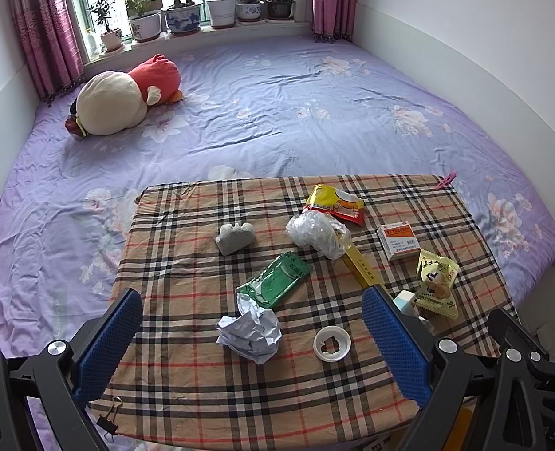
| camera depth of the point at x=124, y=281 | 31.1cm |
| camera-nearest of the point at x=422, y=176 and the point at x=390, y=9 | the point at x=422, y=176 |
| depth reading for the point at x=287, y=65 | 130.4cm |
